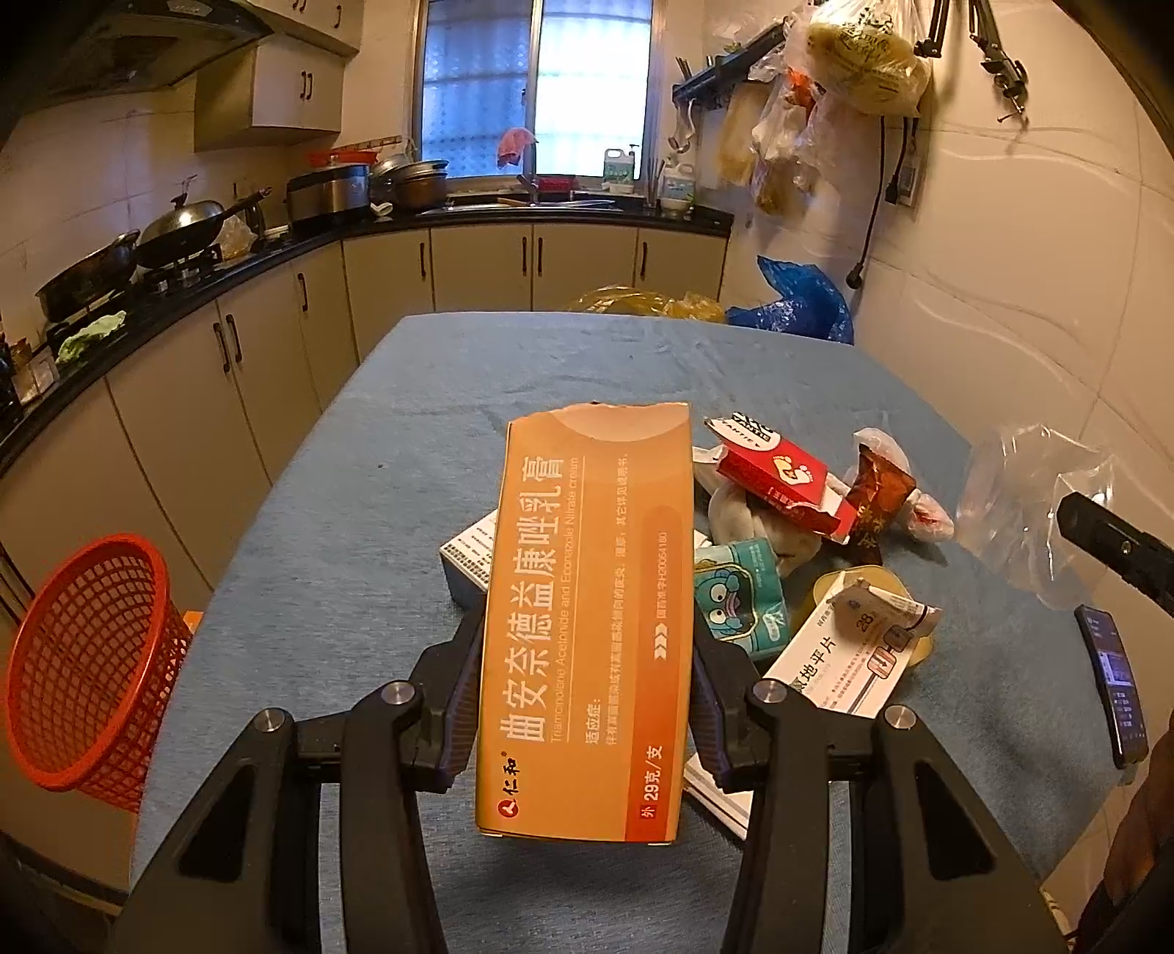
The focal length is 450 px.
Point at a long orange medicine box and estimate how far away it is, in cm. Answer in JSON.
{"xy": [587, 616], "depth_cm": 9.2}
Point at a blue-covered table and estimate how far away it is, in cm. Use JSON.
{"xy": [455, 396], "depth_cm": 37.5}
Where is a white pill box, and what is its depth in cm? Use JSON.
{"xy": [836, 671], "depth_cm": 14.8}
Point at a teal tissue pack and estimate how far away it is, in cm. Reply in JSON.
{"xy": [737, 598], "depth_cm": 18.6}
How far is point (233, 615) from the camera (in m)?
0.18
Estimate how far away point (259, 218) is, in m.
1.16
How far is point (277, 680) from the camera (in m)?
0.16
